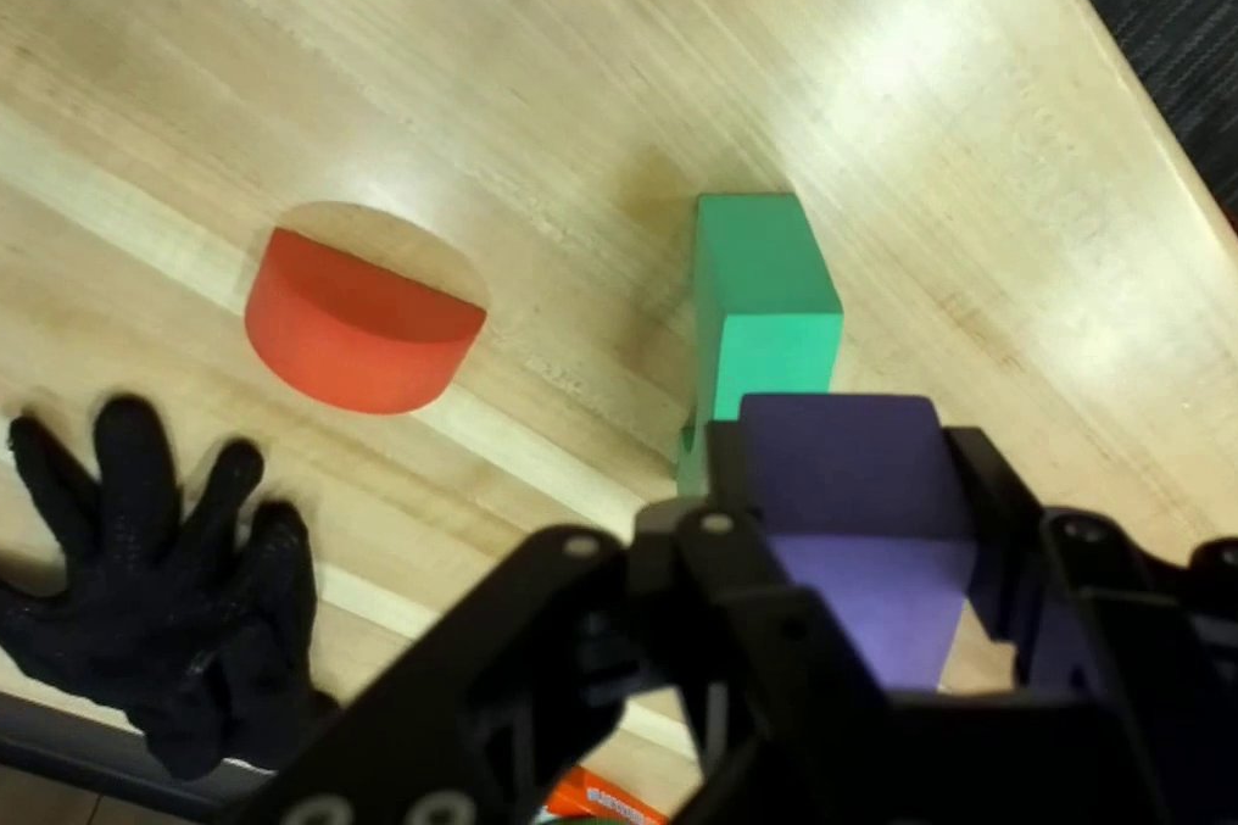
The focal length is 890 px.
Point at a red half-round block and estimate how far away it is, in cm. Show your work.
Position in the image: (361, 335)
Opposite edges: (327, 404), (382, 268)
Apparent size = sqrt((382 - 327)^2 + (404 - 268)^2) = 147 px
Actual size: about 5.3 cm
Distance = focal length * actual size / apparent size = 890 * 5.3 / 147 = 32.1 cm
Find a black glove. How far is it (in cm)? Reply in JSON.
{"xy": [171, 634], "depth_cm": 40.5}
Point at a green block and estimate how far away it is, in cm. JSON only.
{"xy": [767, 299], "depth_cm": 27.0}
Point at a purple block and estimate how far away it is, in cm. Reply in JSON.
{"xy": [859, 497], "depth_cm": 14.9}
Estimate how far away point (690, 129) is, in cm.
30.5
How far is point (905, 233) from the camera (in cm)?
34.0
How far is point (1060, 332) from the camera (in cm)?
37.9
